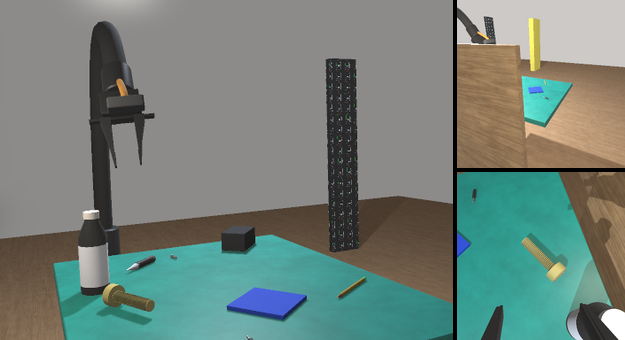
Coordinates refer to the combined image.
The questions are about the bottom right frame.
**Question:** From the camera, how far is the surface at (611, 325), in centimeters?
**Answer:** I'd estimate 17.7 centimeters.

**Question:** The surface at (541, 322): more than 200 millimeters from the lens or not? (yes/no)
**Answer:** yes

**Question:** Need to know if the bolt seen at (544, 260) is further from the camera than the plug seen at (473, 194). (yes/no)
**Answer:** no

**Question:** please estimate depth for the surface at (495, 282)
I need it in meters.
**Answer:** About 0.347 meters.

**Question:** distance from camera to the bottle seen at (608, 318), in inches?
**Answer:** It's roughly 7.1 inches from the lens.

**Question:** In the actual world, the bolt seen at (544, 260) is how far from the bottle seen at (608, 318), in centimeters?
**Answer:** ~17.9 centimeters

